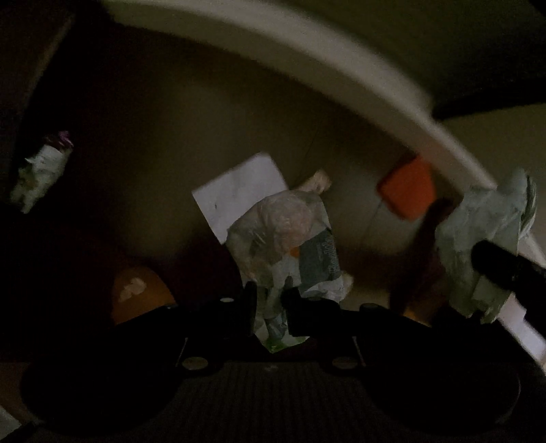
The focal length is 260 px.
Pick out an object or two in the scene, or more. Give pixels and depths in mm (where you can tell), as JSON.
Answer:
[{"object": "floor", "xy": [164, 143], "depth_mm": 335}, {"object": "crumpled printed plastic wrapper", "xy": [287, 239]}]

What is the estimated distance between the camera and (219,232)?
373mm

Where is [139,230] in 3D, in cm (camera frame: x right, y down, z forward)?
(-20.9, 0.7, 35.8)

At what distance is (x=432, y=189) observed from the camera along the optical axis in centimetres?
39.4

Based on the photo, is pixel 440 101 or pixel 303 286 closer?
pixel 303 286

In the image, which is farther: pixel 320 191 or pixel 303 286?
pixel 320 191

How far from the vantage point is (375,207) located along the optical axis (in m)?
0.391

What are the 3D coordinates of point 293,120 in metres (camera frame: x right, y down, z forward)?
(0.027, -0.153, 0.349)

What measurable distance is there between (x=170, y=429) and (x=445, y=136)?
1.409 ft

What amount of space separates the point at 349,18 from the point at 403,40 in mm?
69

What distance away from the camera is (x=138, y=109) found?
318mm

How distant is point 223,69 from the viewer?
320 millimetres

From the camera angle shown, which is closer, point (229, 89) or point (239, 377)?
point (239, 377)

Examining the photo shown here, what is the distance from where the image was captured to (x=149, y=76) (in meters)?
0.307

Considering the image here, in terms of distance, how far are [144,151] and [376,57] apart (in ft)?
1.150

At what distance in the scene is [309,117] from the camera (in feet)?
1.149

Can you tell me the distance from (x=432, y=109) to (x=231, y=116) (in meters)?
0.292

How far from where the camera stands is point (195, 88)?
322mm
